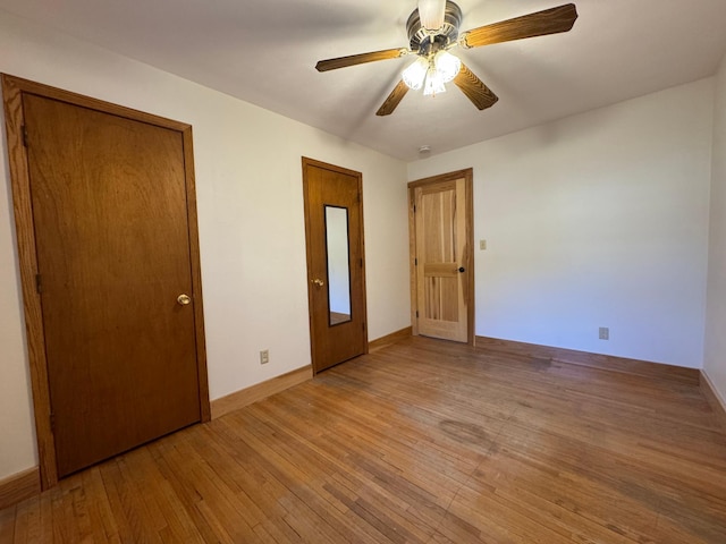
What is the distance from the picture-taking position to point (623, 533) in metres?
1.20

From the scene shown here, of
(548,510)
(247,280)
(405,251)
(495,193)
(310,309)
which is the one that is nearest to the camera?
(548,510)

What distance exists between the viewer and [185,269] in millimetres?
2049

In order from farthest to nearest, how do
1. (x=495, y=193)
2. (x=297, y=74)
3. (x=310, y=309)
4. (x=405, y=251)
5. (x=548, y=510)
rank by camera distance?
(x=405, y=251) → (x=495, y=193) → (x=310, y=309) → (x=297, y=74) → (x=548, y=510)

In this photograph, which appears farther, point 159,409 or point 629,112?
point 629,112

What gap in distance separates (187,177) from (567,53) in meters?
2.71

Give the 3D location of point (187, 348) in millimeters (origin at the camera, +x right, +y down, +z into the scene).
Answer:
(-1267, 553, 2068)

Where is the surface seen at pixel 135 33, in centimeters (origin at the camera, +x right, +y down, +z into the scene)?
(-128, -135, 162)

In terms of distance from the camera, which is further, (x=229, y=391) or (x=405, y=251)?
(x=405, y=251)

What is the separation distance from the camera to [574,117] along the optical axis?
284cm

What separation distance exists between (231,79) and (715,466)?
378 cm

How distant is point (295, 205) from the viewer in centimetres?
274

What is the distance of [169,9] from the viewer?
146 centimetres

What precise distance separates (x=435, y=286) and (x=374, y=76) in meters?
2.65

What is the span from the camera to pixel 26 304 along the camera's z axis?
4.91ft

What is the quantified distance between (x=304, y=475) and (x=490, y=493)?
3.21 feet

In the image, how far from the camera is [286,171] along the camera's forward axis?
266cm

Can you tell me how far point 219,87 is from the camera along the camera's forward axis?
2.16 metres

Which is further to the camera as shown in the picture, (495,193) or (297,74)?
(495,193)

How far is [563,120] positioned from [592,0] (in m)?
1.69

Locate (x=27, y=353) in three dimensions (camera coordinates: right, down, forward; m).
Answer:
(-1.77, 0.43, 1.51)

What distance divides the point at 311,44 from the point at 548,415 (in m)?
2.95

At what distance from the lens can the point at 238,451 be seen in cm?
182
